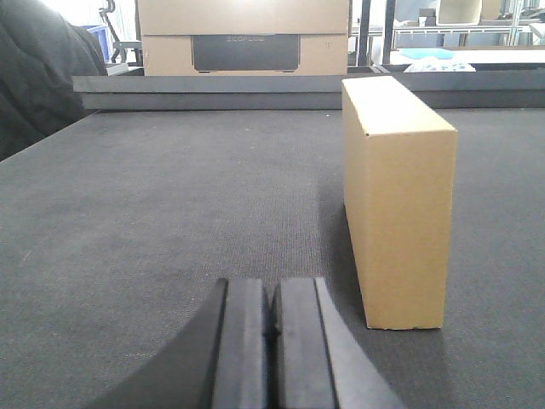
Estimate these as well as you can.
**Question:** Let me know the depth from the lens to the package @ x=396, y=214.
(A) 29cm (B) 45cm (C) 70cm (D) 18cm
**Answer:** A

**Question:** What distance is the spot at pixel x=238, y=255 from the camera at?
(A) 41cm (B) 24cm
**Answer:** A

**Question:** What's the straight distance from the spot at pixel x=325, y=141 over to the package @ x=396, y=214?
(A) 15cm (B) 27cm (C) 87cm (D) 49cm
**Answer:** D

